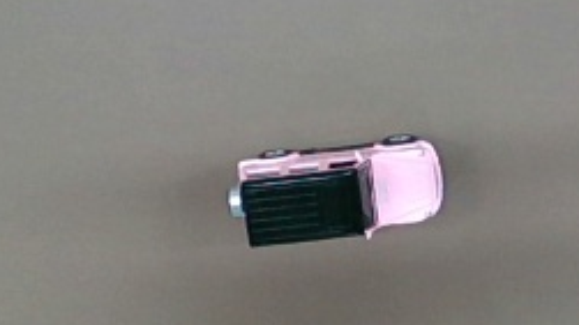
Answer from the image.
[request] Quick check: width of the toy?
(A) 10.6 cm
(B) 5.6 cm
(C) 19.8 cm
[reply] (B)
[request] Along whichever side is longest, how long is the toy?
(A) 18.6 cm
(B) 26.3 cm
(C) 37.2 cm
(D) 13.1 cm
[reply] (D)
[request] camera to the toy distance pls
(A) 53.0 cm
(B) 106.9 cm
[reply] (A)
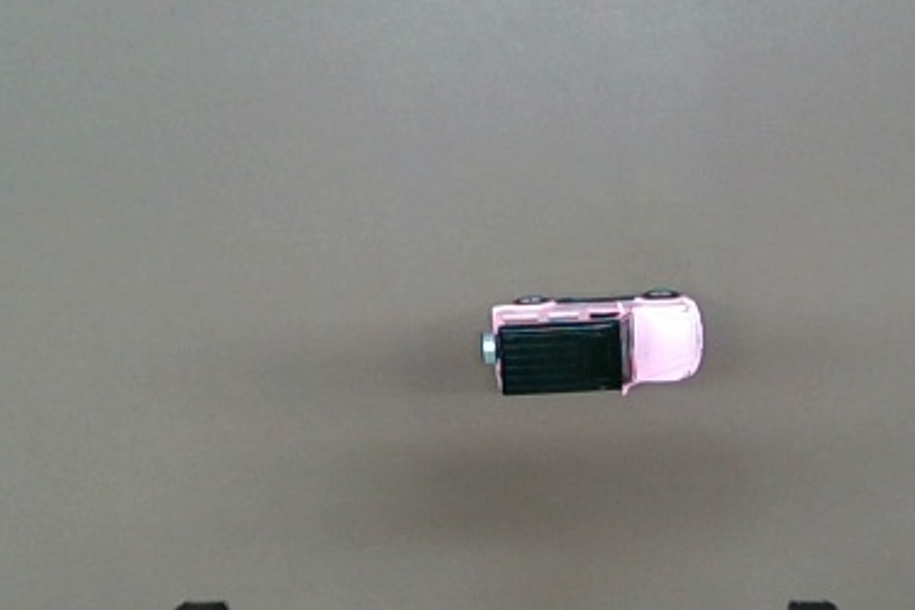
[request] Quick check: width of the pink jeep toy?
(A) 5.3 cm
(B) 3.0 cm
[reply] (A)
[request] Along whichever side is longest, how long is the pink jeep toy?
(A) 1.4 cm
(B) 3.0 cm
(C) 12.9 cm
(D) 6.2 cm
[reply] (C)
[request] camera to the pink jeep toy distance pls
(A) 107.4 cm
(B) 27.2 cm
(C) 54.1 cm
[reply] (C)
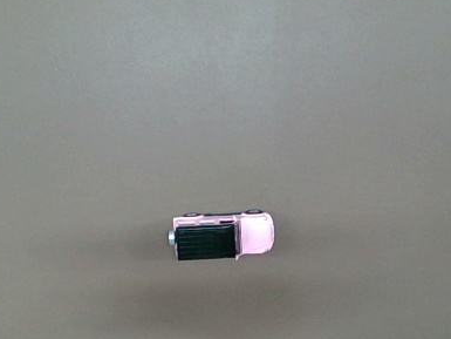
[request] camera to the toy distance pls
(A) 54.4 cm
(B) 244.2 cm
(C) 115.3 cm
(D) 25.7 cm
[reply] (A)
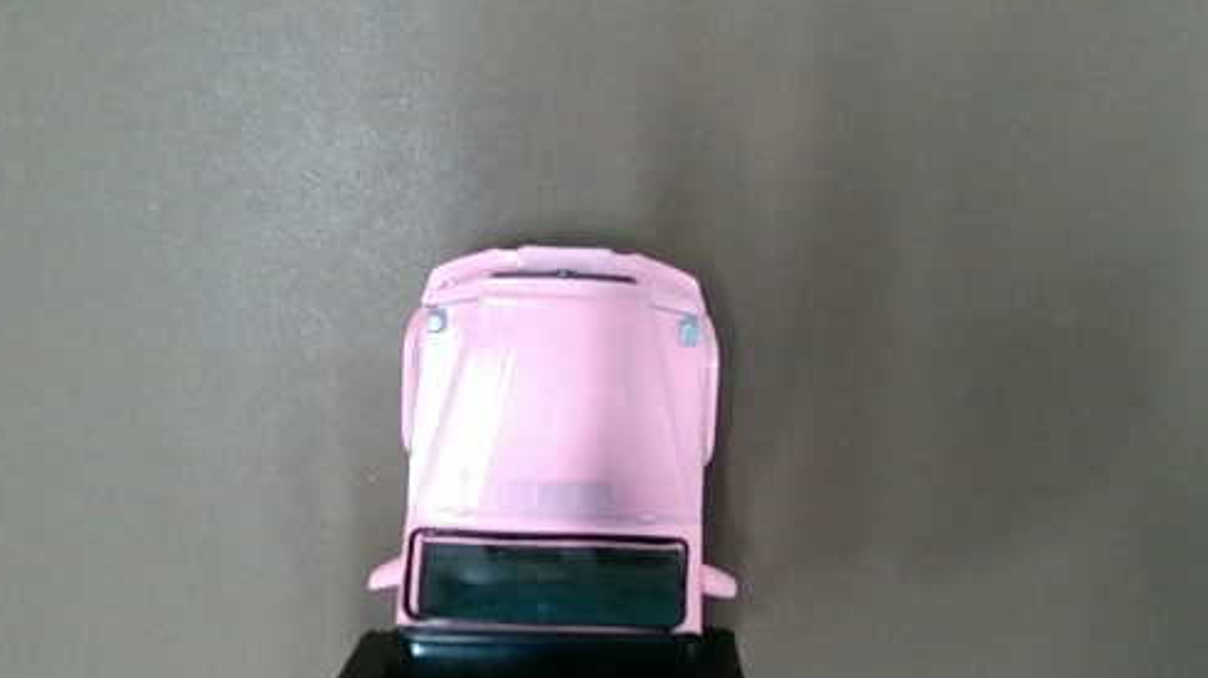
[request] camera to the pink jeep toy distance pls
(A) 29.2 cm
(B) 14.3 cm
[reply] (B)
